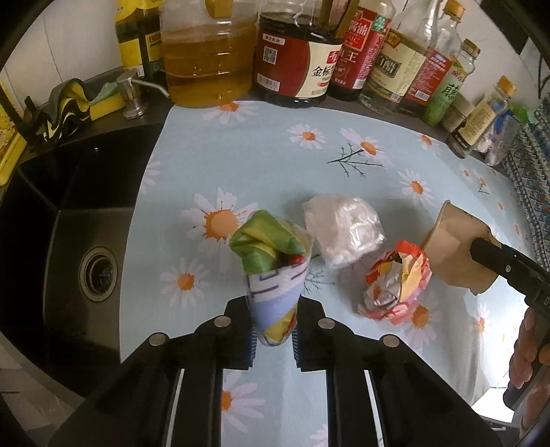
Between the surface at <358, 95> and the surface at <240, 358>, the distance is 33.6 centimeters.
Along the camera's viewing axis, the surface at <263, 411> is 11.0 centimeters out.
The nearer to the camera, of the surface at <343, 191> and the surface at <358, 95>, is the surface at <343, 191>.
The distance between the camera and the surface at <114, 308> comes out to 28.2 centimeters.
The range from the camera to the surface at <197, 122> is 20.2 centimeters.
The surface at <378, 174> appears at a camera distance of 20.6 centimeters.
Looking through the camera, the surface at <240, 358> is about 6.6 centimeters away.
